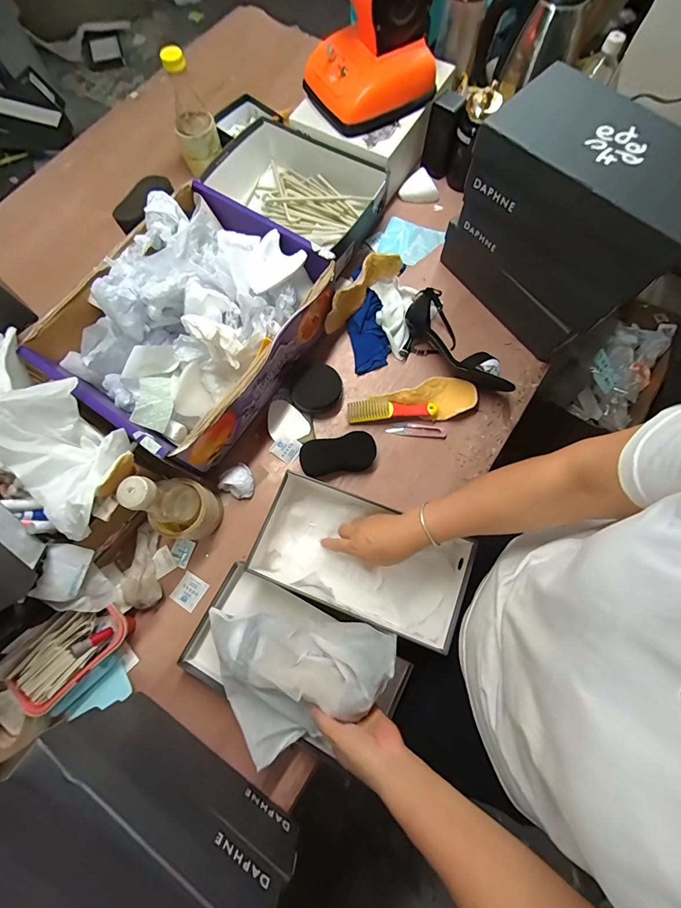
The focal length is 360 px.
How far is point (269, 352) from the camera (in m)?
0.527
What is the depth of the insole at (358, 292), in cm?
66.8
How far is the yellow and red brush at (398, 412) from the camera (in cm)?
63.8
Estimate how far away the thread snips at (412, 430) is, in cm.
64.5
